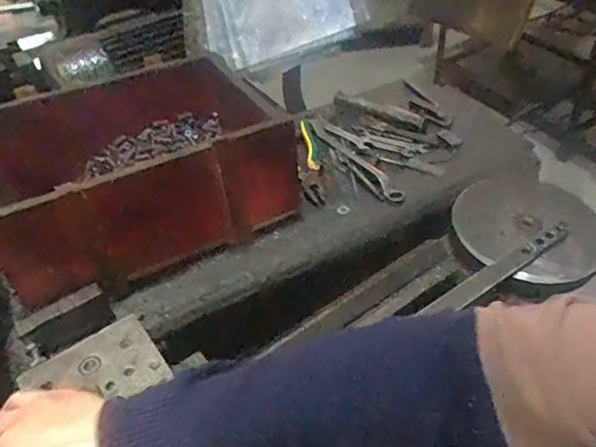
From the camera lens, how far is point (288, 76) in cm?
98.2

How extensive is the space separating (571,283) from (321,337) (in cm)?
30.4

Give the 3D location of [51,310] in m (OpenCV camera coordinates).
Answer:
(-0.238, 0.084, 0.529)

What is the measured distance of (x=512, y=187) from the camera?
0.696 metres

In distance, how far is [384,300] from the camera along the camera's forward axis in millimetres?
636

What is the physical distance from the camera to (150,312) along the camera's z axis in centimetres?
66.3

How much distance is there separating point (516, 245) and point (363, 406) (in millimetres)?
274

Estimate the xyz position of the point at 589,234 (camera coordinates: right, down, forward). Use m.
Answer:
(0.361, 0.014, 0.632)

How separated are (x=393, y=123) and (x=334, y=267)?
1.037 feet

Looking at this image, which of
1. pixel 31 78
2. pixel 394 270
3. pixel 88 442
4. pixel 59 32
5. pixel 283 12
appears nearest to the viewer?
pixel 88 442

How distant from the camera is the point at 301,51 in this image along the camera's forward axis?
35.94 inches

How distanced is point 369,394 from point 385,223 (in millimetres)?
260

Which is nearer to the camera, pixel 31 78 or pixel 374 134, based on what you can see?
pixel 374 134

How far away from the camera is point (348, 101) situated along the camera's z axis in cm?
96.7

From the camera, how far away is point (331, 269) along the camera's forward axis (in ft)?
2.401

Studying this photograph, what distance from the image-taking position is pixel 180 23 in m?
0.930

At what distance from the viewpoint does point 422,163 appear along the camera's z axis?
32.84 inches

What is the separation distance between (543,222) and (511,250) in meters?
0.073

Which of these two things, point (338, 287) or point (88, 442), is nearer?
point (88, 442)

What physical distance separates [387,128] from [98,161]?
46.3 centimetres

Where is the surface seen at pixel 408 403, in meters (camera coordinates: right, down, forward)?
(0.125, 0.204, 0.590)

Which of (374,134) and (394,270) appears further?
(374,134)

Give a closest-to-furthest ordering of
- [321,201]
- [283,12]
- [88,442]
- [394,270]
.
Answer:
1. [88,442]
2. [394,270]
3. [321,201]
4. [283,12]
